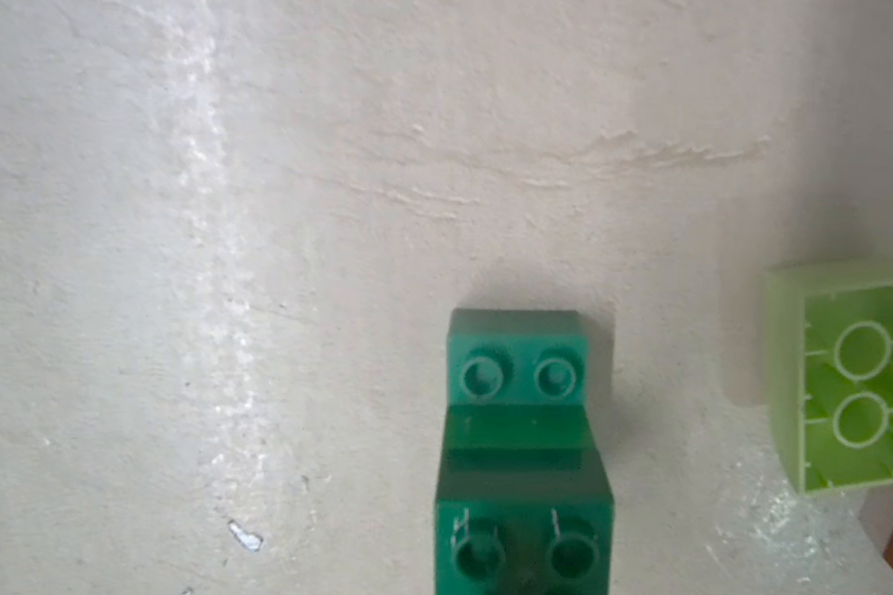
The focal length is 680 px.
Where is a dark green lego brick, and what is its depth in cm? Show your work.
Pixel: (519, 353)
Edges: (447, 357), (587, 358)
Apparent span = sqrt((587 - 447)**2 + (358 - 357)**2) = 140 px
Actual span ~ 3.1 cm
Depth = focal length * actual span / apparent span = 680 * 3.1 / 140 = 15.1 cm
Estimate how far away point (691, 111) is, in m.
0.159
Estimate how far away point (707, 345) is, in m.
0.173
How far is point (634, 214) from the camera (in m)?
0.163
